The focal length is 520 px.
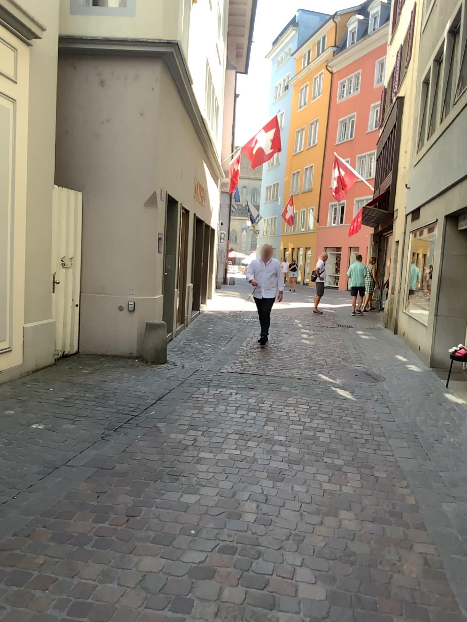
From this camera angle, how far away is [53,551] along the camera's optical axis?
2414mm

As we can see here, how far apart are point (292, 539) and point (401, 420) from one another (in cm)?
260

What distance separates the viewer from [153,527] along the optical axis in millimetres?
2662

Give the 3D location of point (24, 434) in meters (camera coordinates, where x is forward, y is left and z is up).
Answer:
(3.89, 1.58, -0.95)

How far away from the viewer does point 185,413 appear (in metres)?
4.66

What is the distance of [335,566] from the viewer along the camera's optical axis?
2430 millimetres

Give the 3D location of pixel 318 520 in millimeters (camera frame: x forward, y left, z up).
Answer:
(2863, -465, -1167)

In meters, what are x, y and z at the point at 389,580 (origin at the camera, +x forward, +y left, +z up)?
(2.35, -0.70, -1.23)

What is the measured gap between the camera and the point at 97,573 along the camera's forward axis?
226 centimetres

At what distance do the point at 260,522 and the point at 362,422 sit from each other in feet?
7.27

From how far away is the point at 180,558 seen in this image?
2.39 meters

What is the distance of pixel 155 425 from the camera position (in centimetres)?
429

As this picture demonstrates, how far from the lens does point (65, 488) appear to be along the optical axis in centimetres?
308

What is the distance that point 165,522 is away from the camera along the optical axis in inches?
107
